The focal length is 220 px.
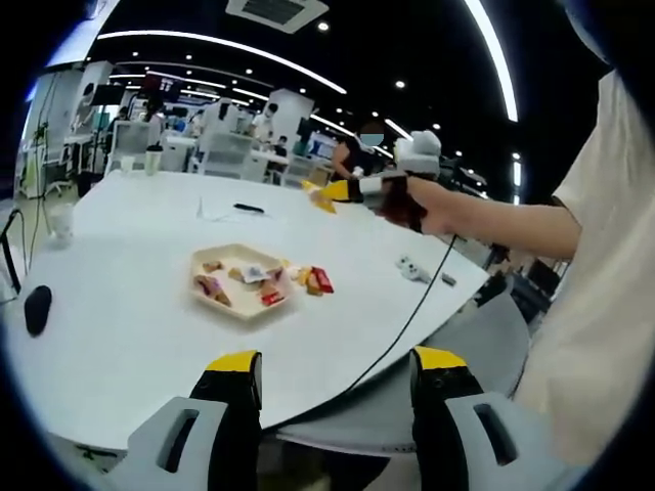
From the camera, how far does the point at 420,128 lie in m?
4.346

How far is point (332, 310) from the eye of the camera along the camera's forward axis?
0.439 m

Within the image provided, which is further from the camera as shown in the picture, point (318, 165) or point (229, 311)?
point (318, 165)

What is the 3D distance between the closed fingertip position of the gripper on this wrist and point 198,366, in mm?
218

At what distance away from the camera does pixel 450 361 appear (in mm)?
83

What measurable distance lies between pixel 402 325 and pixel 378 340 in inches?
4.04

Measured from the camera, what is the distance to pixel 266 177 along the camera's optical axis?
3073 millimetres

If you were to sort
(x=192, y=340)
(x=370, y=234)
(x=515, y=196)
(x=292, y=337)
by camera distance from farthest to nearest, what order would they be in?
1. (x=515, y=196)
2. (x=370, y=234)
3. (x=292, y=337)
4. (x=192, y=340)

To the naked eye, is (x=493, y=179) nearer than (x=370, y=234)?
No

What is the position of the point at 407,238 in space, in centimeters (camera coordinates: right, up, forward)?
(47.4, 7.6, 130.2)

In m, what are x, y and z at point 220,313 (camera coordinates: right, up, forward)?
(-0.183, -0.103, 0.314)

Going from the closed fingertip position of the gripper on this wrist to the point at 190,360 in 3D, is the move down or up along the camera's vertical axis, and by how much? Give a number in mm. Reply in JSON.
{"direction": "down", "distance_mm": 95}

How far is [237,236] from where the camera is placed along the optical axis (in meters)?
0.559

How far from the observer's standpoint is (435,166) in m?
0.279

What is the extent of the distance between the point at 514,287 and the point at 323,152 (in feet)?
16.829

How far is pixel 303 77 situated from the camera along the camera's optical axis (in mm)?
4025

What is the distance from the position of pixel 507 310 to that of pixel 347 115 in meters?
6.010

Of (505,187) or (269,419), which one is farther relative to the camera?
(505,187)

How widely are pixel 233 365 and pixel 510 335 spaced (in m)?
0.384

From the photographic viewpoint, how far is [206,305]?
31.3cm

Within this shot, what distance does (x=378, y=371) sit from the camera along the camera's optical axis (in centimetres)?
32.7

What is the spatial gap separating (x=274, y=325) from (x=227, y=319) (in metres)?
0.080

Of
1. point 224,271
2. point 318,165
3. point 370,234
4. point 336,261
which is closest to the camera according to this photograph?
point 224,271

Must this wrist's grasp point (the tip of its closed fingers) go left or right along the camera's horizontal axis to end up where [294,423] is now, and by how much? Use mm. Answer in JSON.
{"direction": "left", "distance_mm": 44}

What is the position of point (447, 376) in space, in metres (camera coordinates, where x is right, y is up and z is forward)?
(0.049, -0.053, 0.071)

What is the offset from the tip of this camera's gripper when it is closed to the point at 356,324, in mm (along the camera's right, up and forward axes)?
(53, -99, 298)

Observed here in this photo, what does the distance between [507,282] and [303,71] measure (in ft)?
16.610
